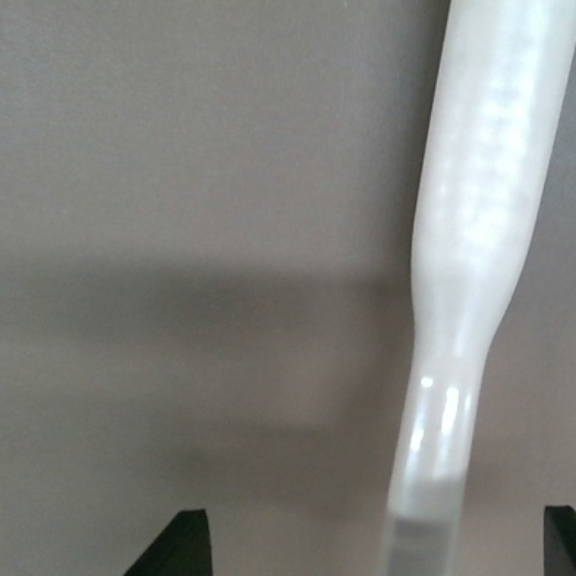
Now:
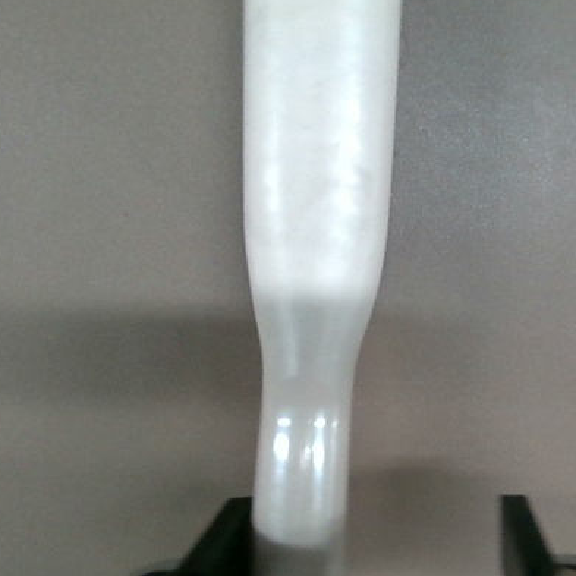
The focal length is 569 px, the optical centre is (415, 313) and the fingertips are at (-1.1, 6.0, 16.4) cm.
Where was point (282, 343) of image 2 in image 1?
[434, 323]
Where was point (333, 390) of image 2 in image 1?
[472, 368]
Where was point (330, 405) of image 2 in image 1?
[468, 381]
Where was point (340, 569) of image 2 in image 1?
[456, 523]
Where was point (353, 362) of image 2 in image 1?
[489, 344]
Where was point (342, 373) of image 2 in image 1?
[481, 353]
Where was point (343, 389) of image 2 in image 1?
[479, 367]
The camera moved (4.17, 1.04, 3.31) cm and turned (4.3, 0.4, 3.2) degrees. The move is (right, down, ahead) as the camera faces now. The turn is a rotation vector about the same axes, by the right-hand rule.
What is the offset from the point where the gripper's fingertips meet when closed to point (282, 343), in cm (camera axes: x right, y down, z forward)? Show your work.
Match in image 1: (434, 323)
Lens distortion: small
Without the rotation = (434, 323) rotated by (-4.3, -0.4, -3.2) degrees = (432, 365)
Disparity in x = 432 − 282 = 150 px
Pixels from centre = 432 − 415 = 17 px
Depth = (focal length × move right − pixels from centre × move ahead) ÷ disparity = (569 × 4.17 − 17 × 3.31) ÷ 150 = (2372.73 − 56.27) ÷ 150 = 2316.46 ÷ 150 = 15.4 cm
Right of the camera = (x − centre x) × depth ÷ focal length = (282 − 415) × 15.4 ÷ 569 = -3.6 cm
Down from the camera = (y − centre y) × depth ÷ focal length = (343 − 313) × 15.4 ÷ 569 = 0.8 cm
From the fingertips = (right, down, depth) − fingertips = (-3.6, 0.8, 15.4) − (-1.1, 6.0, 16.4) = (-2.5, -5.2, -1.0) cm
Between the fingers? no
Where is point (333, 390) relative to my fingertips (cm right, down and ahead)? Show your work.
Match in image 1: (472, 368)
Lens distortion: small
Without the rotation = (472, 368) rotated by (-4.3, -0.4, -3.2) degrees = (473, 408)
Disparity in x = 473 − 333 = 140 px
Pixels from centre = 473 − 415 = 58 px
Depth = (focal length × move right − pixels from centre × move ahead) ÷ disparity = (569 × 4.17 − 58 × 3.31) ÷ 140 = (2372.73 − 191.98) ÷ 140 = 2180.75 ÷ 140 = 15.6 cm
Right of the camera = (x − centre x) × depth ÷ focal length = (333 − 415) × 15.6 ÷ 569 = -2.2 cm
Down from the camera = (y − centre y) × depth ÷ focal length = (390 − 313) × 15.6 ÷ 569 = 2.1 cm
From the fingertips = (right, down, depth) − fingertips = (-2.2, 2.1, 15.6) − (-1.1, 6.0, 16.4) = (-1.1, -3.9, -0.8) cm
Between the fingers? no
